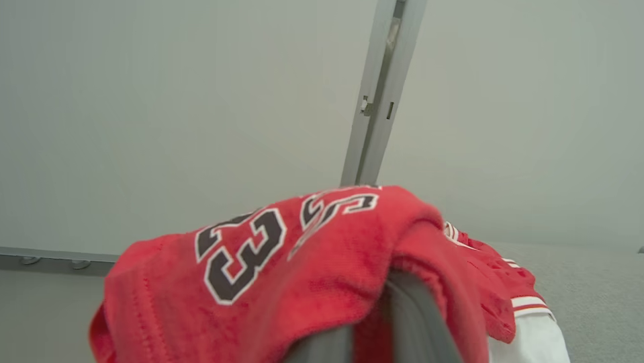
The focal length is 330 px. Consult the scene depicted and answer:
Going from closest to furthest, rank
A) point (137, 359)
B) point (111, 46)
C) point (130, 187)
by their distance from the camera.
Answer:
point (137, 359), point (111, 46), point (130, 187)

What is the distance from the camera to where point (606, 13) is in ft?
2.05

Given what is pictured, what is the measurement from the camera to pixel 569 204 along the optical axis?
0.80 m

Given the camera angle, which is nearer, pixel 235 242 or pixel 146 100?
pixel 235 242

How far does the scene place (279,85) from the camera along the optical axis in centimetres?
66.7

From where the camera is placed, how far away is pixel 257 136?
27.70 inches

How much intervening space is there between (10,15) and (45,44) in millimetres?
63

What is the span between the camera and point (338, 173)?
74.2 centimetres

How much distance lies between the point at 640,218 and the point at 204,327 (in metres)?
1.21

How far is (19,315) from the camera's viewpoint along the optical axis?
27.03 inches

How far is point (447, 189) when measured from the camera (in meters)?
0.77

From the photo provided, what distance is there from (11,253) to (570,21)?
4.423 ft

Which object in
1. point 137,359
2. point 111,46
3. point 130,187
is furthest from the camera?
point 130,187

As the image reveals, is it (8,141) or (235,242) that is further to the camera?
(8,141)

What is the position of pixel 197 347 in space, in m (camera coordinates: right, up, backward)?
(-0.037, -0.049, -0.096)

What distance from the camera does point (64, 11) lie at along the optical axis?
604 millimetres

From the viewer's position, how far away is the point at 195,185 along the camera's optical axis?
0.74m

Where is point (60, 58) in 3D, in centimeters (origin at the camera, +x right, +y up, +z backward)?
(-45.2, 21.1, -63.3)

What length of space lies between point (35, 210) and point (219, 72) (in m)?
0.50

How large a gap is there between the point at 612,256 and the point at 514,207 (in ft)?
0.94

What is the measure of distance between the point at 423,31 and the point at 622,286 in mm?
550

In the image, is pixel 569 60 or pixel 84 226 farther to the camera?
pixel 84 226

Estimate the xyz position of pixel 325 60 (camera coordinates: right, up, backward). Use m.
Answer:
(0.008, 0.226, -0.653)
